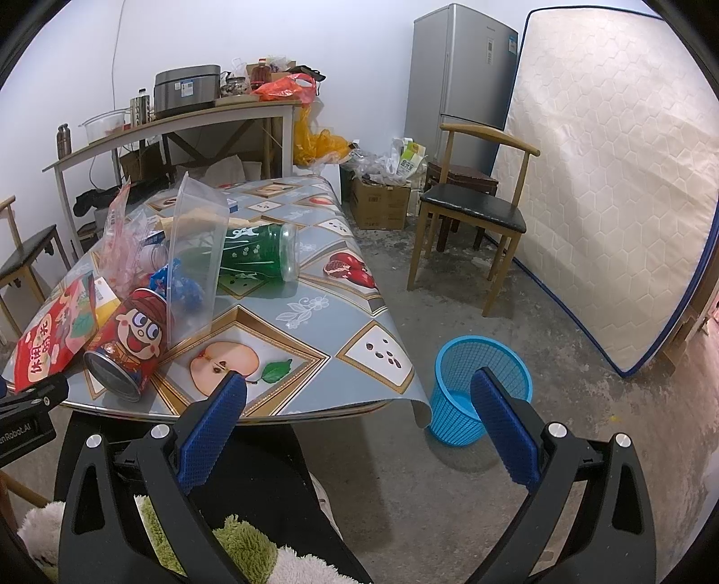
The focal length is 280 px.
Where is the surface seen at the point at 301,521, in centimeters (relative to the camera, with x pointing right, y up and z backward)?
(-4.7, -19.4, -17.7)

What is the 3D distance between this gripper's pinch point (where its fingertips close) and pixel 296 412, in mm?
99

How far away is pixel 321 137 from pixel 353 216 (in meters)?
0.60

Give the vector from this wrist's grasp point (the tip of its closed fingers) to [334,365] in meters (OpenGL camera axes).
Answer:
(-0.020, -0.023, -0.106)

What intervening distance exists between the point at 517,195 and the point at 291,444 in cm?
125.8

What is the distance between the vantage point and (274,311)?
0.29m

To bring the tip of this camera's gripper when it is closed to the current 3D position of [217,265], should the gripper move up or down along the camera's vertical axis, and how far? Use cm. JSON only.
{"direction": "up", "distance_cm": 6.4}

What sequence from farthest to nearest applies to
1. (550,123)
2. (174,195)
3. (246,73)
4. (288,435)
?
(550,123) > (246,73) > (174,195) > (288,435)

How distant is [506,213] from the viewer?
919 millimetres

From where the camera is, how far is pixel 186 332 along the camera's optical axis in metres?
0.23

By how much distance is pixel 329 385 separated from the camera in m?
0.22

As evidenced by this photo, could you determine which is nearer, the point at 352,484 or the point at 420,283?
the point at 352,484

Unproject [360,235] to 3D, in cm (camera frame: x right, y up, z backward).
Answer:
(2.4, 36.2, -158.9)

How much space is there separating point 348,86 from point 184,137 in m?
1.30

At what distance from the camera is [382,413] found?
72.0 centimetres

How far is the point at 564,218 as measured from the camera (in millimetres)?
1092

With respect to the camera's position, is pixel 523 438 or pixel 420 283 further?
pixel 420 283

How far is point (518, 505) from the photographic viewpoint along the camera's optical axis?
0.47 metres

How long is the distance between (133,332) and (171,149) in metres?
2.17

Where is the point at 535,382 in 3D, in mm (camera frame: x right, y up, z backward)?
(637, -305, -802)

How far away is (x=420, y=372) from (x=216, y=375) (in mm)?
722

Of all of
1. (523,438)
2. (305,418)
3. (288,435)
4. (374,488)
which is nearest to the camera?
(523,438)

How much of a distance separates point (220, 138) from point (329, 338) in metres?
1.89

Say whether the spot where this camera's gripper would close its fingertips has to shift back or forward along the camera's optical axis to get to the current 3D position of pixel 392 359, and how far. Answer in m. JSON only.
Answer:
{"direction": "forward", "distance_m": 0.121}

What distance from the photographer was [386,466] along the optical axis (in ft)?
1.95

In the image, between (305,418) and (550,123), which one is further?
(550,123)

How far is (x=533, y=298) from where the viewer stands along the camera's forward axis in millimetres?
1211
